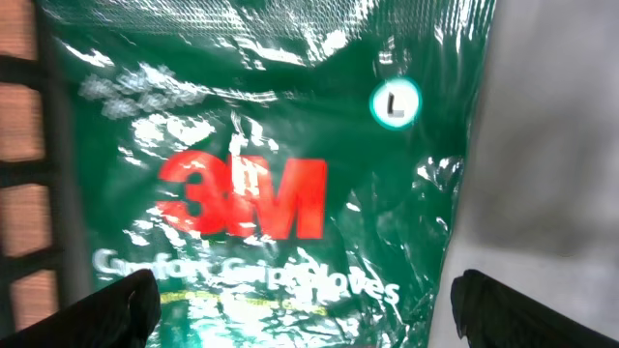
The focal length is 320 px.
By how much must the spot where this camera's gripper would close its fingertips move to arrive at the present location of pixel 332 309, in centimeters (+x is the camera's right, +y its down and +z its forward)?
(0.9, 1.6, 2.1)

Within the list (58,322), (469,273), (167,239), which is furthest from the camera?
(167,239)

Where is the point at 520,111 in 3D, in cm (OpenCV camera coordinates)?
(6.8, -2.1, 10.1)

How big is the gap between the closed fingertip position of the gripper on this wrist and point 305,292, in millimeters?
22

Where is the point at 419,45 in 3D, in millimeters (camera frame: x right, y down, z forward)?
(35, -41, 99)

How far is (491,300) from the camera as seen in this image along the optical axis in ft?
0.261

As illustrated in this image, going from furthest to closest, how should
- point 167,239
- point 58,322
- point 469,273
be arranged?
point 167,239 > point 469,273 > point 58,322

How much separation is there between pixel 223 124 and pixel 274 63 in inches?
1.06

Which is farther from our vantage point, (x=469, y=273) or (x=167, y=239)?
(x=167, y=239)

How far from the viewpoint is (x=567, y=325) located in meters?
0.061

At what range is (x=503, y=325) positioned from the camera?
7.5 cm

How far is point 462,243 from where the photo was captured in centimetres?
11.0

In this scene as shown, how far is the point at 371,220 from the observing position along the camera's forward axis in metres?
0.110

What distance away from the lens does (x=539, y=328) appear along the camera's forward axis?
64 millimetres

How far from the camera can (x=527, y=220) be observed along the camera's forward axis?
0.346 ft

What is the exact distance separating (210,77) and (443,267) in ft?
0.347

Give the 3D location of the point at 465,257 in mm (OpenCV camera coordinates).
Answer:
(55, 29, 110)

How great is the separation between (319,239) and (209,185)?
0.144ft

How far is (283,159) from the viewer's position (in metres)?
0.109

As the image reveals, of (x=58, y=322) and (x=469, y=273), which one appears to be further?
(x=469, y=273)

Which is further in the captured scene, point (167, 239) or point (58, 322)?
point (167, 239)

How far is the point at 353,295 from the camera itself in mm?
114

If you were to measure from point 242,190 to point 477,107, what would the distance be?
0.085 m

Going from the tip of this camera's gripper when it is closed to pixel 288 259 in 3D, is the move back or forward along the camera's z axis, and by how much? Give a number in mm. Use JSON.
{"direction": "forward", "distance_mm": 19}

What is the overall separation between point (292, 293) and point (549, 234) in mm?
91

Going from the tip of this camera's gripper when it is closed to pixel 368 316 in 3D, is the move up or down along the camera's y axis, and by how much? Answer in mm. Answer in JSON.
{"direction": "down", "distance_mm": 19}

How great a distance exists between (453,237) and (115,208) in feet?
0.405
